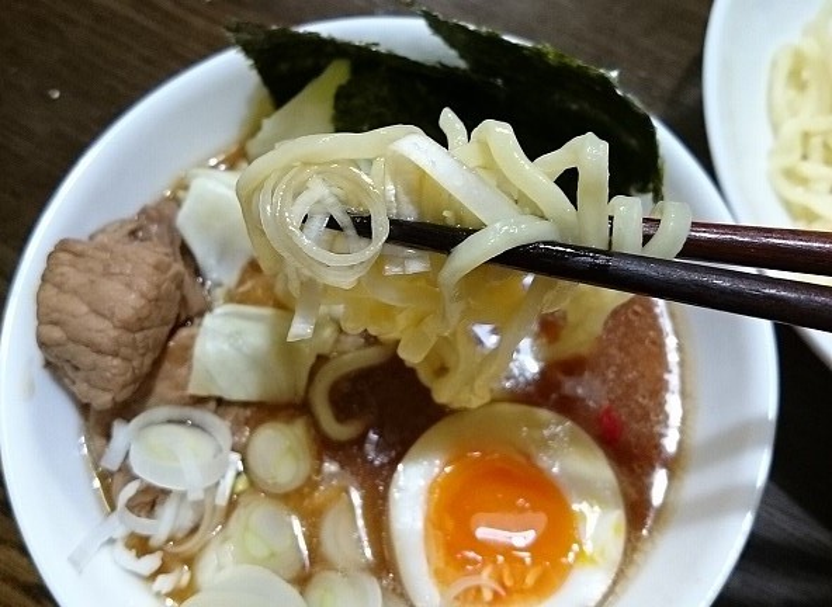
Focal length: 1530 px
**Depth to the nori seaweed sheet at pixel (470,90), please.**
I'd say 33.7 centimetres.

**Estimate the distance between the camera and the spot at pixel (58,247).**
Estimated at 31.0 centimetres.

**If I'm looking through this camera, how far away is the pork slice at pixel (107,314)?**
The camera is 30.7 centimetres from the pork slice at pixel (107,314).

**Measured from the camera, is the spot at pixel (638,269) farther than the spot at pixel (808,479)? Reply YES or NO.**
NO

